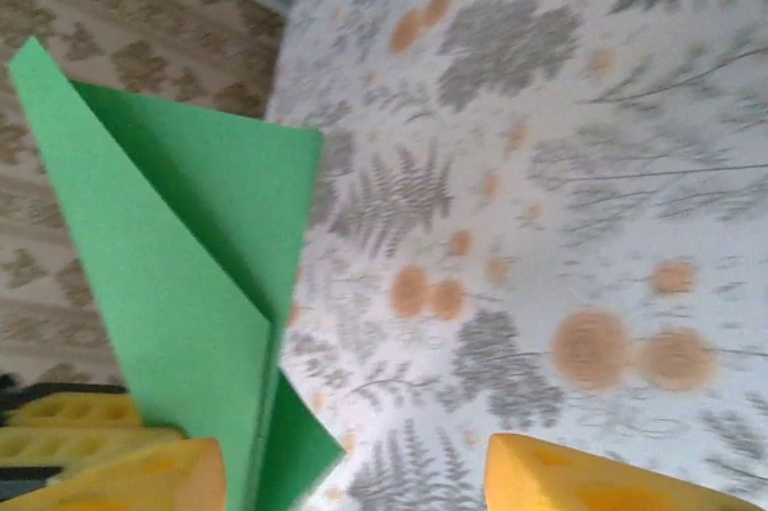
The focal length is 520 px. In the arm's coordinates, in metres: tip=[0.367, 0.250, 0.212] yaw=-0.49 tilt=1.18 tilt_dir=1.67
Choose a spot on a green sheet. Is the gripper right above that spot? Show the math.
Green sheet: pixel (183, 198)
Spot straight below the gripper: (763, 476)
Error right in the image ~ -0.049 m
Error up in the image ~ 0.073 m
Image right, in the arm's axes = (cos(yaw), sin(yaw)) = (cos(-0.49), sin(-0.49)) = (0.882, -0.471)
Image up, in the arm's axes = (-sin(yaw), cos(yaw)) = (0.471, 0.882)
Move = error right * image right + error up * image up = -0.049 * (0.882, -0.471) + 0.073 * (0.471, 0.882) = (-0.009, 0.087) m
New position = tip + move = (0.367, 0.250) + (-0.009, 0.087) = (0.358, 0.337) m
Distance to move = sqrt((-0.009)**2 + 0.087**2) = 0.087 m
Lined up (within 0.02 m)? 0.087 >= 0.02, so no
